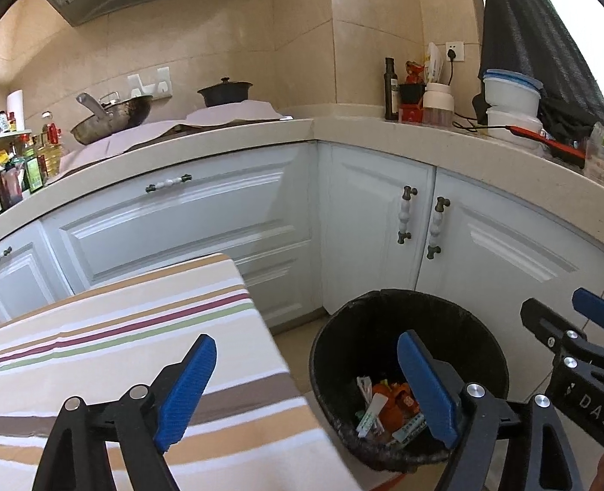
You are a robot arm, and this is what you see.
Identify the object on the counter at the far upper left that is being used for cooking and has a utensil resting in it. A metal wok or pan
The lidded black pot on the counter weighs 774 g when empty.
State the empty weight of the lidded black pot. 774 g
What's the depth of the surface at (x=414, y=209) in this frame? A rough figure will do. 47 centimeters
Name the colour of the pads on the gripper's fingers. Blue
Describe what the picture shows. A robot gripper's view of a kitchen corner, with a striped tablecloth, pale cabinets under a curved counter, cookware and bottles on top, and a black bin holding some rubbish.
